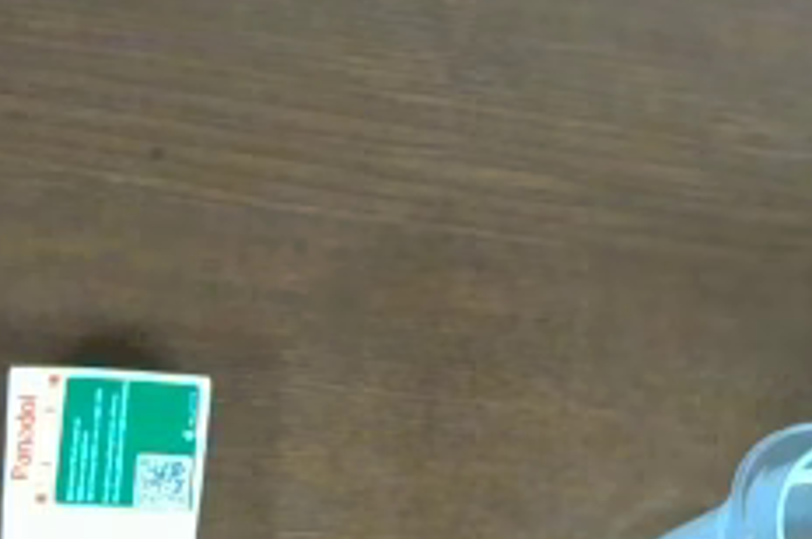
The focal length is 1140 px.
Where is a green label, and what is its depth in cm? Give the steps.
Position in the image: (127, 418)
Edge pixels: (63, 439), (196, 448)
Size in pixels = sqrt((196 - 63)**2 + (448 - 439)**2) = 133 px
Real size ~ 3.3 cm
Distance from the camera = focal length * real size / size in pixels = 1140 * 3.3 / 133 = 28.3 cm
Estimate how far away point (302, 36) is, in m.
0.360
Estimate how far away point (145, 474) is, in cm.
28.3
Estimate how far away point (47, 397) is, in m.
0.286
